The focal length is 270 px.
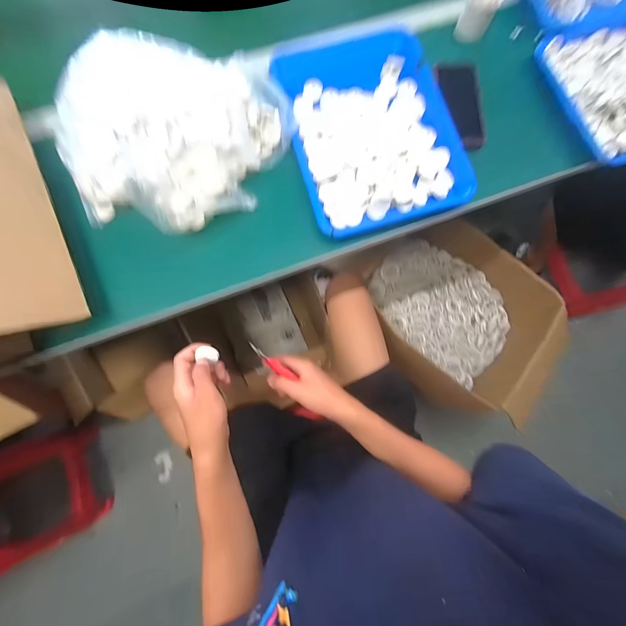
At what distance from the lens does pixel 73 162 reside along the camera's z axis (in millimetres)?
361

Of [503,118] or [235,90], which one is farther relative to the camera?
[503,118]

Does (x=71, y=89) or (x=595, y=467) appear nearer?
(x=71, y=89)

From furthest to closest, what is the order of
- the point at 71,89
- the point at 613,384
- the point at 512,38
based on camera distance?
the point at 613,384
the point at 512,38
the point at 71,89

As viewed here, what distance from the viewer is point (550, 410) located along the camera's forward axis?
118.7 cm

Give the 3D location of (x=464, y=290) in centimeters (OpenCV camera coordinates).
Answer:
(50.4, -7.4, 89.1)

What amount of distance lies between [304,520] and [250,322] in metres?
0.784

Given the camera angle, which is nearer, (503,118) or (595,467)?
(503,118)

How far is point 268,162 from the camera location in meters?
0.437

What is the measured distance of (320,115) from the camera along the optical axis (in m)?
0.437

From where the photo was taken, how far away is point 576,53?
46.3cm

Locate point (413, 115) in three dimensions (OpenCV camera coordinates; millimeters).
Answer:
(166, -327, 444)

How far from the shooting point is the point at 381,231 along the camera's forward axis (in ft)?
1.408

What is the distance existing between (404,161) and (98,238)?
1.592 feet

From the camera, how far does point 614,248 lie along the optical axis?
2.740 feet

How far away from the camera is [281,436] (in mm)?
540

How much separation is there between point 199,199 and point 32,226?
11.36 inches

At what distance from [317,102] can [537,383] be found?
0.893 m

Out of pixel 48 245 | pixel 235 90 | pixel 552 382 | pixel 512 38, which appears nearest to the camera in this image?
pixel 235 90

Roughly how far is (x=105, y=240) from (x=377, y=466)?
53.0 cm

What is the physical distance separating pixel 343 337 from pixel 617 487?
4.259 feet

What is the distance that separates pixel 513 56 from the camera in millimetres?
511

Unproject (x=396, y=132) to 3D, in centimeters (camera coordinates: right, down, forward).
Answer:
(13.5, -29.1, 43.2)
